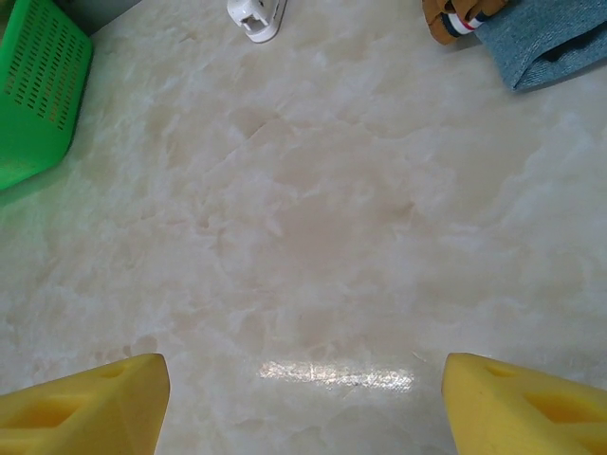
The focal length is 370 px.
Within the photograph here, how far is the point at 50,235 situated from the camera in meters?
0.409

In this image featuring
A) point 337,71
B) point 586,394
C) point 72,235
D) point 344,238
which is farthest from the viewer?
point 72,235

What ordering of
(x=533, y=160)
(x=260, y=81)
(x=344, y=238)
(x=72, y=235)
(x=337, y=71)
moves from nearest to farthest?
(x=533, y=160) < (x=344, y=238) < (x=337, y=71) < (x=260, y=81) < (x=72, y=235)

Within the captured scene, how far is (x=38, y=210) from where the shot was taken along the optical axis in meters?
0.444

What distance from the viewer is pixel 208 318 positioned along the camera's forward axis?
254 mm

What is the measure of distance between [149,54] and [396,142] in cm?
33.4

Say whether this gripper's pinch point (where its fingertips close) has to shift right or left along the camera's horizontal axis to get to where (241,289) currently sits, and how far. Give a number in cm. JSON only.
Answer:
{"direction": "left", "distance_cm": 4.2}

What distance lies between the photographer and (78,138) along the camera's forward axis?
44.4 centimetres

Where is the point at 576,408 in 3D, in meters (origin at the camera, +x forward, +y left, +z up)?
(0.069, -0.051, -0.033)

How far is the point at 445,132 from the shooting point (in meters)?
0.206

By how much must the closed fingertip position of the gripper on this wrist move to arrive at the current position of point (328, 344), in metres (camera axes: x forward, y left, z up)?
(0.111, -0.013, -0.027)

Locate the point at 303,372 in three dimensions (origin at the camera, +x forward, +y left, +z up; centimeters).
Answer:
(20.7, 0.0, -7.8)

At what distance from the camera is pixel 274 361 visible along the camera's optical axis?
0.218m

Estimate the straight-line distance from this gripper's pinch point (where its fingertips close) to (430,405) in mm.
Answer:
105

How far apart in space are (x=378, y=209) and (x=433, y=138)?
0.049 m

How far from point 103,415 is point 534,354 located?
161 millimetres

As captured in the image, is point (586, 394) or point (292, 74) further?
point (292, 74)

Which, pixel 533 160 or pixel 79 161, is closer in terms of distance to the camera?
pixel 533 160

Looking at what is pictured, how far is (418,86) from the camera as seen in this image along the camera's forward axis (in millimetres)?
223

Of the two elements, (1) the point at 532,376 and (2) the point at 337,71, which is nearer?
(1) the point at 532,376

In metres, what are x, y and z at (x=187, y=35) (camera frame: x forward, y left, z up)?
(0.383, 0.121, 0.203)

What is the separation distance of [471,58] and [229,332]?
22.0 cm

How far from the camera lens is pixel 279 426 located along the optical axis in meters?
0.205

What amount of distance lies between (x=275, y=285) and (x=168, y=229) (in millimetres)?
122

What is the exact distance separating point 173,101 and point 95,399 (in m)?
0.342

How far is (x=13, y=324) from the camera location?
392 millimetres

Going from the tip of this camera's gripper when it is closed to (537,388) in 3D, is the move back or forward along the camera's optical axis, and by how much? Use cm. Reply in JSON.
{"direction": "back", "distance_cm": 2.2}
